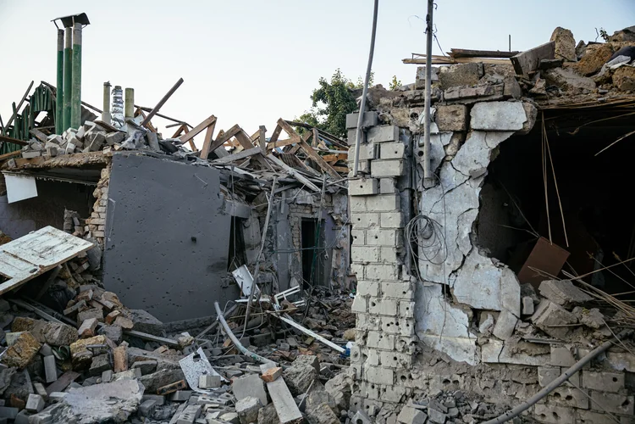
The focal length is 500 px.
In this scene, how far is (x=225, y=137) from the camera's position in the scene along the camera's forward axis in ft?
38.6

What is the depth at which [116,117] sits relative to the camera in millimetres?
10508

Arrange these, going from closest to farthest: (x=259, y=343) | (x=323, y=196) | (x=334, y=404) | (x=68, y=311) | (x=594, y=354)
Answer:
(x=594, y=354), (x=334, y=404), (x=68, y=311), (x=259, y=343), (x=323, y=196)

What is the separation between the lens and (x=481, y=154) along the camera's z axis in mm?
4941

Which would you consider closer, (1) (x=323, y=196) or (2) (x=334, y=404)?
(2) (x=334, y=404)

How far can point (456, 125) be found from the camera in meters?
5.00

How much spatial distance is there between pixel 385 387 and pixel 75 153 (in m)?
6.83

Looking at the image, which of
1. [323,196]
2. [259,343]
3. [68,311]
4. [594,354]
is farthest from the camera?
[323,196]

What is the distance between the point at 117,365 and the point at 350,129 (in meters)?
3.86

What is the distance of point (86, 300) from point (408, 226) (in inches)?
187

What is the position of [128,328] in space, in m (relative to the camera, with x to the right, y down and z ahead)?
(-2.64, 1.62, 6.98)

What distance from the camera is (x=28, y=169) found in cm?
958

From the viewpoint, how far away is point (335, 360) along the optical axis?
7.72m

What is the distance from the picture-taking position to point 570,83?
16.0ft

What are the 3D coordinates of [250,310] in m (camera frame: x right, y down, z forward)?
(-1.21, 1.78, 9.02)

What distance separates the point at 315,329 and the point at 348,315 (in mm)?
1289

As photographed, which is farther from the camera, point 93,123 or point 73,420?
point 93,123

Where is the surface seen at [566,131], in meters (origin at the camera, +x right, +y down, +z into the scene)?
(2.91, -0.93, 5.86)

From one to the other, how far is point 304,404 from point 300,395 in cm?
18

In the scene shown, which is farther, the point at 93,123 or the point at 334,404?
the point at 93,123

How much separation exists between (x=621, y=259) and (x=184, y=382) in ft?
20.5

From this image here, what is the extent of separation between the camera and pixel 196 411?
521 cm

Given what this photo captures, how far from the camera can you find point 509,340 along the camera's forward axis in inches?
187
